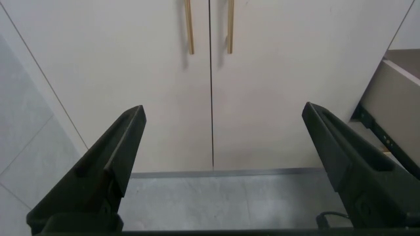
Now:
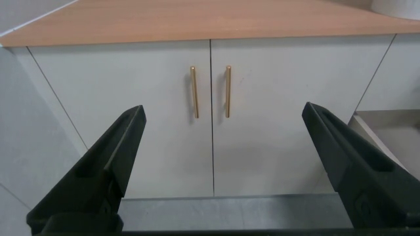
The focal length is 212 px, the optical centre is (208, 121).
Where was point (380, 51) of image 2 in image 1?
out of view
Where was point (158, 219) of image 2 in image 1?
[150, 197]
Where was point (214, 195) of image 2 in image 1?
[213, 168]
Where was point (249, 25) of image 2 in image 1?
out of view
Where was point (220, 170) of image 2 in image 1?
[220, 135]
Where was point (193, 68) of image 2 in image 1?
out of view
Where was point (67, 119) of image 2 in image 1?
[33, 59]
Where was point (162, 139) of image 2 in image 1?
[151, 88]
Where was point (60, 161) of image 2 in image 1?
[27, 114]
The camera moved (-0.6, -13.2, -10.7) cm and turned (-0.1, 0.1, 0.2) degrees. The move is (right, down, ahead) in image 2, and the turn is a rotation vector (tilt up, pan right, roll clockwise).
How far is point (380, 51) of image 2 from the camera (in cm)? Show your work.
Same point in image 1: out of view, so can't triangulate
Depth: about 45.9 cm
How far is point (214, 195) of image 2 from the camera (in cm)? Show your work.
Same point in image 1: (213, 168)
Lens distortion: small
Without the rotation = (213, 168) rotated by (0.1, -0.1, -0.2) degrees = (213, 168)
Parallax in y = 168 - 195 = -27 px
Pixels from centre = 168 - 121 = 47 px
Depth = (focal length * move down - pixels from centre * move ahead) / parallax = (212 * (-13.2) - 47 * (-10.7)) / (-27) = (-2798.4 - (-502.9)) / (-27) = -2295.5 / (-27) = 85.0 cm
